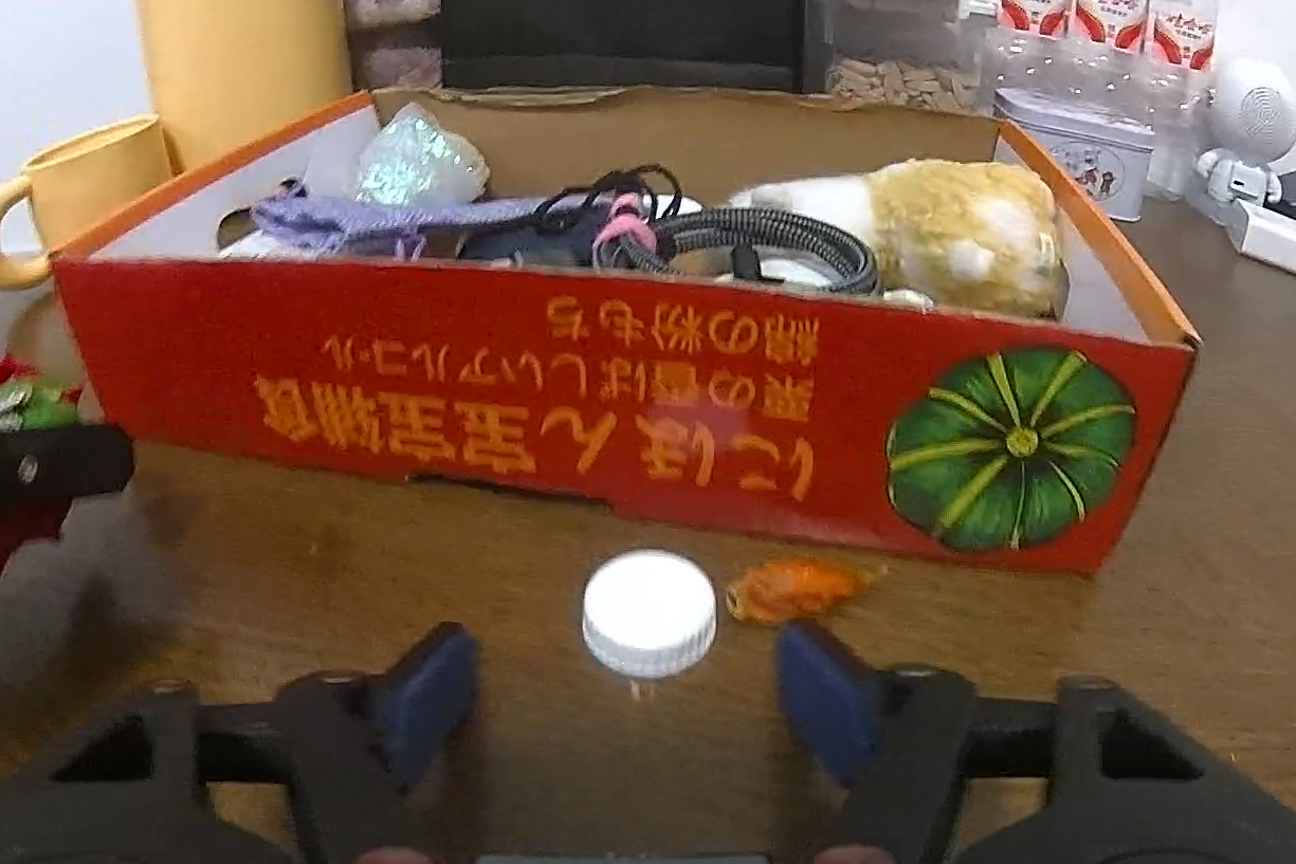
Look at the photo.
### To get the purple pouch at (x=377, y=215) over to the white bottle cap at (x=649, y=611), would it have to go right or left in the image?
right

### Assess: is the white bottle cap at (x=649, y=611) too wide for a finger spread of 0.042 metres? (yes/no)
No.

### Versus the orange wrapped candy at (x=795, y=585), is the box at (x=525, y=394) further right or further left in the image?
left

### Toward the white speaker at (x=1249, y=125): must the white bottle cap at (x=649, y=611) shift left or right in the frame?
right

### To bring the seed jar at (x=895, y=56) to the white speaker at (x=1249, y=125), should the robot move it toward the left or the right side of the image?
right

### I need the plush toy at (x=959, y=220) at the white bottle cap at (x=649, y=611). Do I move it left or right in the picture?
left

